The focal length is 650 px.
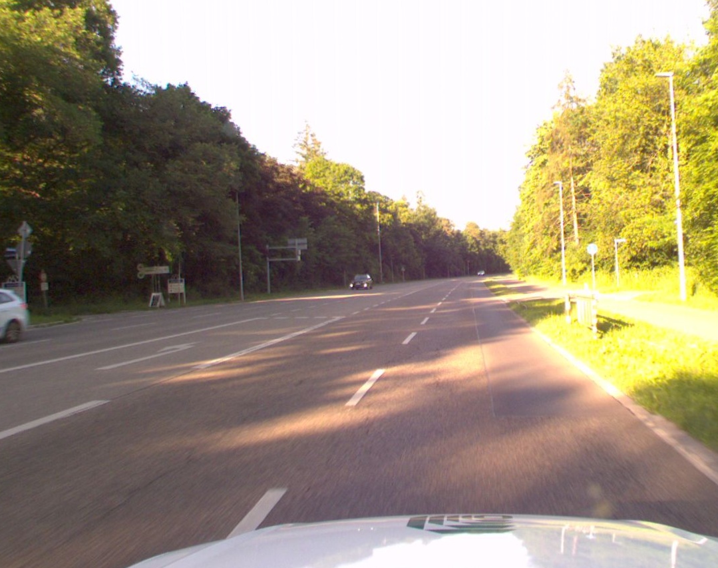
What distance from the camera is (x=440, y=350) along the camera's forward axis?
1328cm

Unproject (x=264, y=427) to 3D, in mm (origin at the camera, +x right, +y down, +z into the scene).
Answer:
(-911, 1450, 6892)

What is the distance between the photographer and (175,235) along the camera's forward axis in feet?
135

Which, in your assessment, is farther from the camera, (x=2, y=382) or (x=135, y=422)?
(x=2, y=382)

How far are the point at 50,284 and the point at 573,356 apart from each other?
3910 centimetres

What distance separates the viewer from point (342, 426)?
6850 mm

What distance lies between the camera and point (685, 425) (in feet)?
19.8

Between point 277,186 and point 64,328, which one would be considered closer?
point 64,328

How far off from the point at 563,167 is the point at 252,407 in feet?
211

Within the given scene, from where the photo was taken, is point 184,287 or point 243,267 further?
point 243,267

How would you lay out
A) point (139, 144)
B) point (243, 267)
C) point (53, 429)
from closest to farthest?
point (53, 429) → point (139, 144) → point (243, 267)

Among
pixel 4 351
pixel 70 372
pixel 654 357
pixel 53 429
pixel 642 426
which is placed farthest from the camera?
pixel 4 351

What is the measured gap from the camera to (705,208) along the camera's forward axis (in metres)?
23.6

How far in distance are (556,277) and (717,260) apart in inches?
1531

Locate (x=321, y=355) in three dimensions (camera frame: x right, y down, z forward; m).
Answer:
(-0.64, 1.39, 13.00)

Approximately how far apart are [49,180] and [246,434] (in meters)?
39.4

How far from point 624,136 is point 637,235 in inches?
393

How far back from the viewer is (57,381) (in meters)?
10.9

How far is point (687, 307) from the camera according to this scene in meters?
20.6

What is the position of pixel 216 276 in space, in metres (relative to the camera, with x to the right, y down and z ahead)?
(-11.17, -0.65, 55.20)

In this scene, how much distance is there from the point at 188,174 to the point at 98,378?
32.3 m

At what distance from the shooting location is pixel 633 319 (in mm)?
16881

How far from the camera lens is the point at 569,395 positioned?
7872 millimetres
